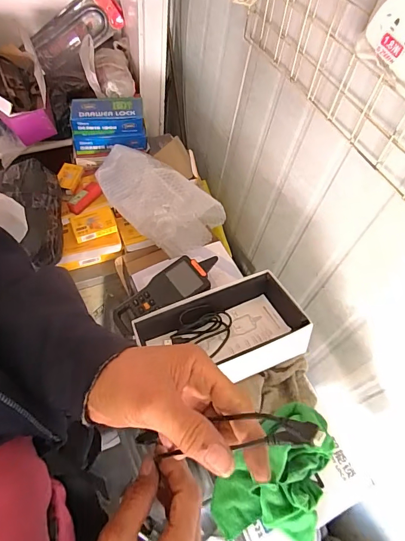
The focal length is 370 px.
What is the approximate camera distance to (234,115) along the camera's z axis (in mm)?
854

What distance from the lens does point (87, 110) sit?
0.780m

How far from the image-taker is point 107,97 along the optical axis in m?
0.811

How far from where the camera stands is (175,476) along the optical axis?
34.0cm

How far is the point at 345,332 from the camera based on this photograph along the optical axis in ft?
2.575

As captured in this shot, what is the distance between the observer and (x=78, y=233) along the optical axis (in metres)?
0.794

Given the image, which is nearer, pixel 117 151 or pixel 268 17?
pixel 268 17

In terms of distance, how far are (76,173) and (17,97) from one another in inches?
8.85

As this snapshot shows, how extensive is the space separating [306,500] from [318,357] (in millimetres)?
357

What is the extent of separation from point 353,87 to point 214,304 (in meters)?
0.391

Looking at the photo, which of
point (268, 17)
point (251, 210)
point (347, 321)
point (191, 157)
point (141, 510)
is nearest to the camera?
point (141, 510)

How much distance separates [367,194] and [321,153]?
0.348 ft

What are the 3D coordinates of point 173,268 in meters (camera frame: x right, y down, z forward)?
(-0.055, -0.011, 0.691)

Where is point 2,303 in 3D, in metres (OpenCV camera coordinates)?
(-0.166, 0.025, 0.301)

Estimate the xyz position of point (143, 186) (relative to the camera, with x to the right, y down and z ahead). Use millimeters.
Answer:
(-125, -182, 758)

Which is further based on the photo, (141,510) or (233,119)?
(233,119)

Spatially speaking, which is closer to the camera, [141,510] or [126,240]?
[141,510]

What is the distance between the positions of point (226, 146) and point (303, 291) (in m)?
0.409

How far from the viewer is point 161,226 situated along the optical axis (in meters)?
0.736

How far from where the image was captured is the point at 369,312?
2.308 feet

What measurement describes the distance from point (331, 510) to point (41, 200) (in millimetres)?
701

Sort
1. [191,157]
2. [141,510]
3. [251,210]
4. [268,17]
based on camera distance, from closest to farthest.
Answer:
[141,510] → [268,17] → [191,157] → [251,210]

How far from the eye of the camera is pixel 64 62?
910mm
